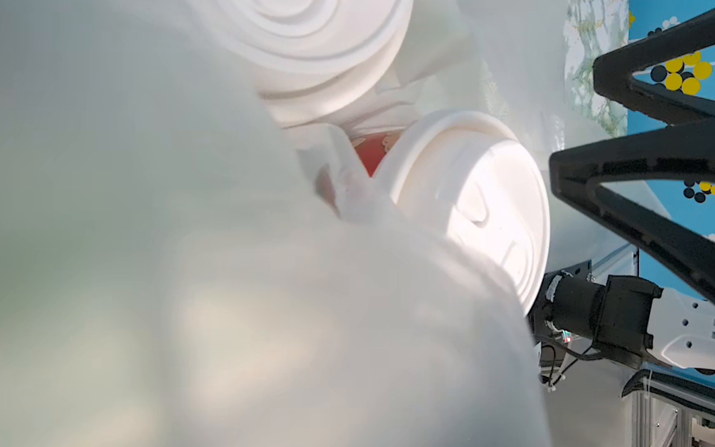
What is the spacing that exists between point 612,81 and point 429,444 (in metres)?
0.136

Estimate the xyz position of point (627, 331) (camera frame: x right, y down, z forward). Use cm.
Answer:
(28.0, 10.9, 39.6)

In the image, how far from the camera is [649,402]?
0.765m

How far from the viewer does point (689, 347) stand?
34.1 centimetres

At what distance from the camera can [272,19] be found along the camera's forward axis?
0.093 m

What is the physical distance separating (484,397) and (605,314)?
1.380 feet

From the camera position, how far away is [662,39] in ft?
0.409

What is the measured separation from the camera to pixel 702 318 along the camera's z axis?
333 millimetres

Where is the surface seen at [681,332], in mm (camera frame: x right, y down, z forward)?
(304, 101, 347)

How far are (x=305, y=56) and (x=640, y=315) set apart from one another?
0.439 meters

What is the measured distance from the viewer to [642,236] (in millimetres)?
110

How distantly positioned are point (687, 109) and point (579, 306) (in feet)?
1.216

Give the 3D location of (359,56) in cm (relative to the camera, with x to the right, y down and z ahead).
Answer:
(0.1, -4.0, 10.6)

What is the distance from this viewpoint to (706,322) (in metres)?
0.329

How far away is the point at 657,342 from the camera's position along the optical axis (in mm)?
366

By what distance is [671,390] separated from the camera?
654mm
